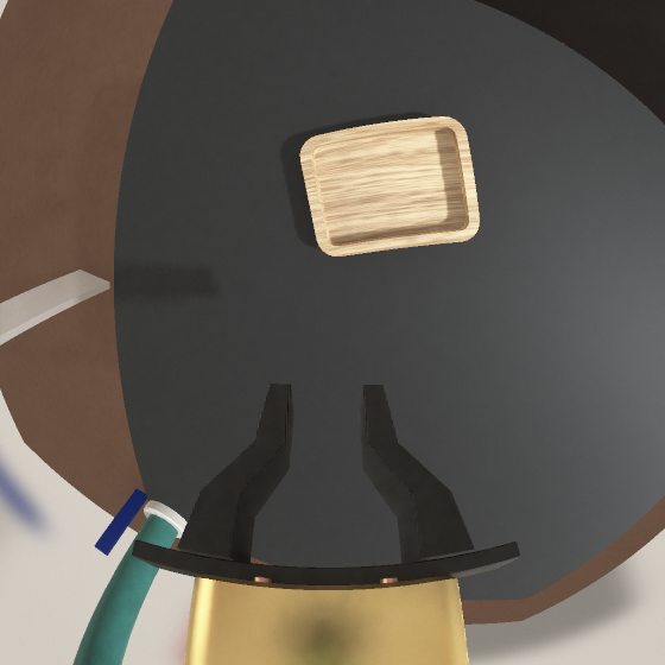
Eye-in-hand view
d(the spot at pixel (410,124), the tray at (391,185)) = 42 mm.
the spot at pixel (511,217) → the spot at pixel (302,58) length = 175 mm.
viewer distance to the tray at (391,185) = 175 mm.
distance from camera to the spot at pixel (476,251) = 184 mm.
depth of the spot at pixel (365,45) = 139 mm.
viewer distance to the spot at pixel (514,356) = 208 mm.
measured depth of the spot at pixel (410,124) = 148 mm.
